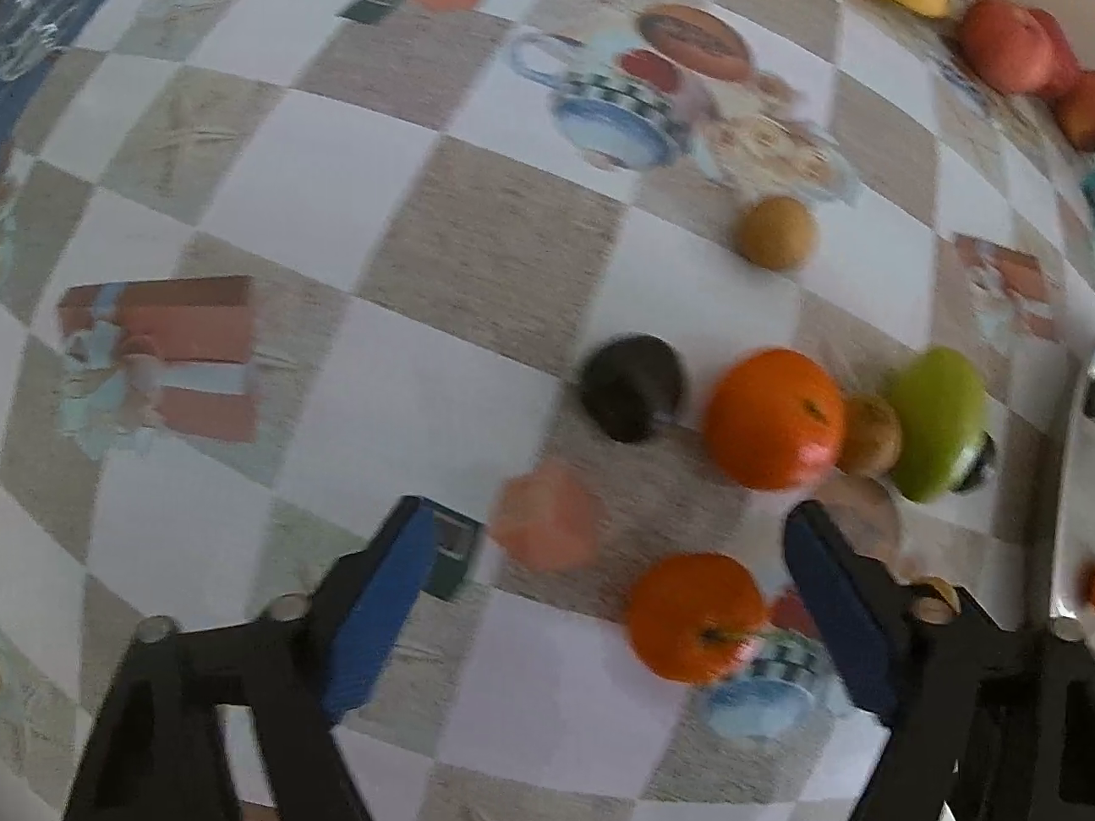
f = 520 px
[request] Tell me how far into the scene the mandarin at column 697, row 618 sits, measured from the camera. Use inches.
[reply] Roughly 4.5 in from the viewpoint.
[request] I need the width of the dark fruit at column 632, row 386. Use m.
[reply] Looks like 0.029 m.
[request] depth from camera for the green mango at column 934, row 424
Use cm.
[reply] It's about 14.4 cm away.
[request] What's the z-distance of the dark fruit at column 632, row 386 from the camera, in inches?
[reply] It's 5.1 in away.
